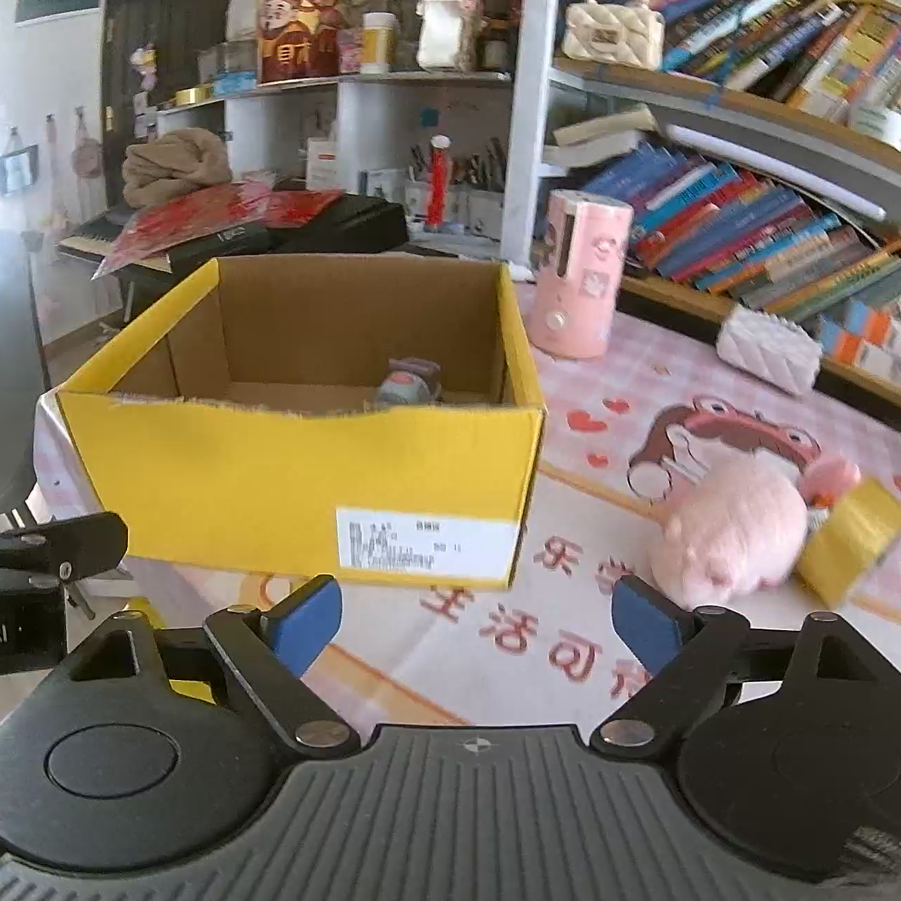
breadth of the pink cylinder: 78 millimetres
the small yellow box distance from viewpoint: 239 millimetres
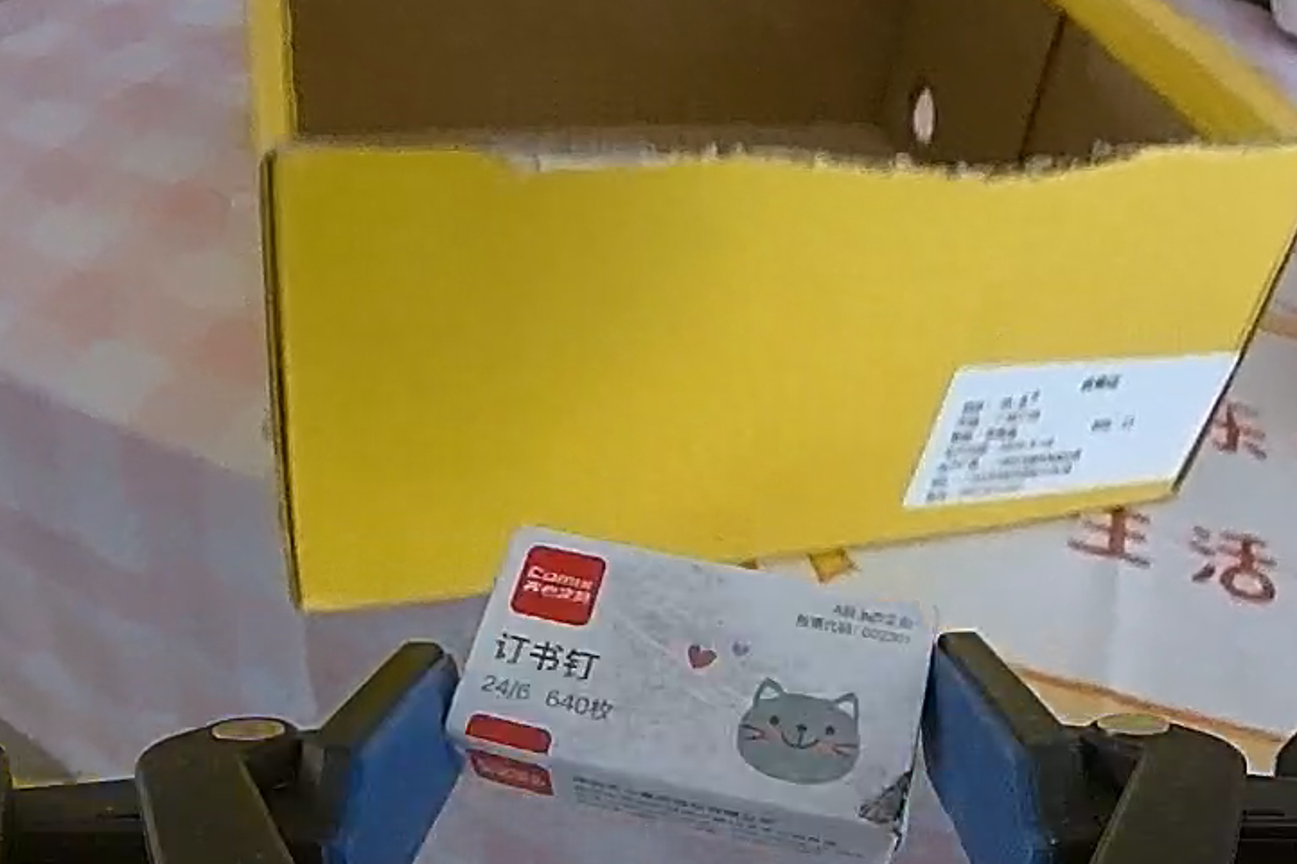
the open box at pixel (764, 342) distance from viewpoint: 274 millimetres
